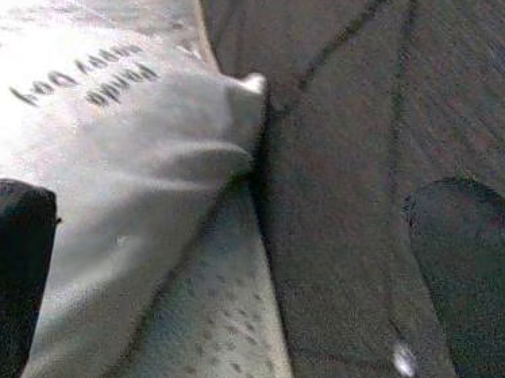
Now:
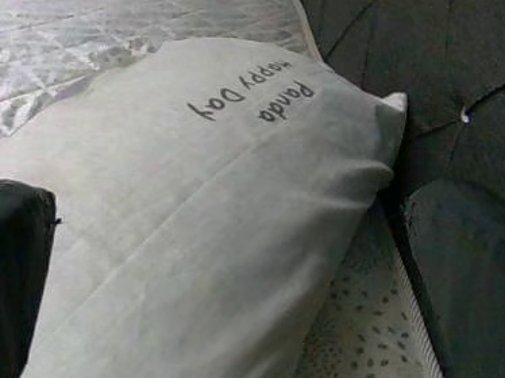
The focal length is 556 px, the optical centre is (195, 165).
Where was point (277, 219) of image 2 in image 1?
[90, 201]
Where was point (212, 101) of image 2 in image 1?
[38, 86]
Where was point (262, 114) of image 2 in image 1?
[92, 97]
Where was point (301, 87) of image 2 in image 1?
[145, 70]
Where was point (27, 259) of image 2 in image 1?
on the gripper
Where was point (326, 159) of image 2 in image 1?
[161, 141]
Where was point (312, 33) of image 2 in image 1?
[205, 24]
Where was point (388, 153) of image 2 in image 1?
[244, 135]
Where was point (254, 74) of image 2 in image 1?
[96, 60]
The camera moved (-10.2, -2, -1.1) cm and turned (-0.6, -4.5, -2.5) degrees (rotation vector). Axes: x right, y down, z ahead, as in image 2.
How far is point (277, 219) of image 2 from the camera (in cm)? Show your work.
Match in image 1: (90, 201)
Lens distortion: small
Without the rotation = (90, 201) rotated by (0.6, 4.5, 2.5) degrees = (133, 191)
Parallax in x = 133 - 277 = -144 px
Pixels from centre = 133 - 195 = -62 px
Depth = (focal length × move right - pixels from centre × move ahead) / parallax = (556 × (-10.2) - (-62) × (-1.1)) / (-144) = (-5671.2 - 68.2) / (-144) = -5739.4 / (-144) = 39.9 cm
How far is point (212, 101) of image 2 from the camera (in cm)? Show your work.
Match in image 1: (38, 86)
Lens distortion: small
Without the rotation = (38, 86) rotated by (0.6, 4.5, 2.5) degrees = (88, 76)
Parallax in x = 88 - 212 = -124 px
Pixels from centre = 88 - 195 = -107 px
Depth = (focal length × move right - pixels from centre × move ahead) / parallax = (556 × (-10.2) - (-107) × (-1.1)) / (-124) = (-5671.2 - 117.7) / (-124) = -5788.9 / (-124) = 46.7 cm
